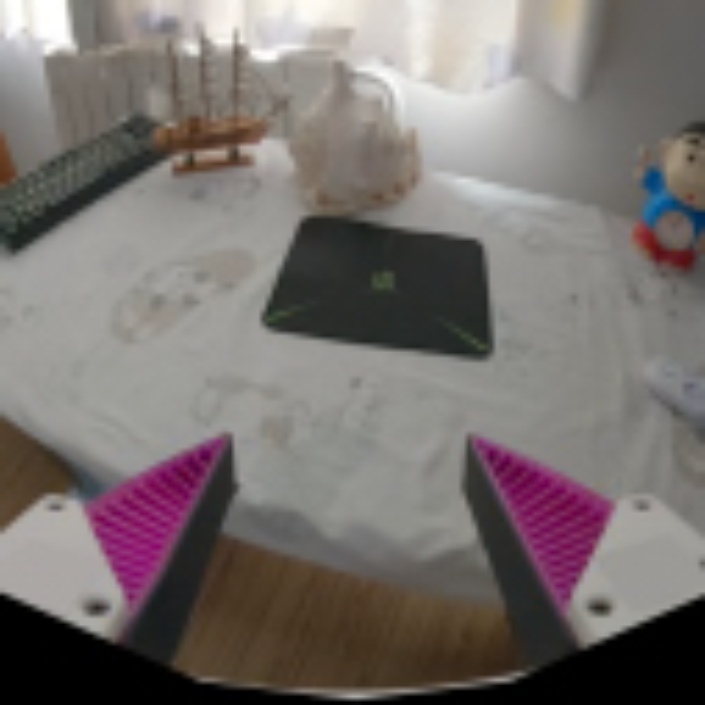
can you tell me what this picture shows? an open gripper with pink ribbed fingers faces a table with a white patterned cloth, holding a black mouse pad, a keyboard, a model sailing ship, a pale shell-like ornament and a cartoon figure in blue and red.
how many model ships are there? just one
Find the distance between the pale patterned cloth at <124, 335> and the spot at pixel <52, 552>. approx 45.4 centimetres
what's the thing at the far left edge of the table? it's a dark computer keyboard.
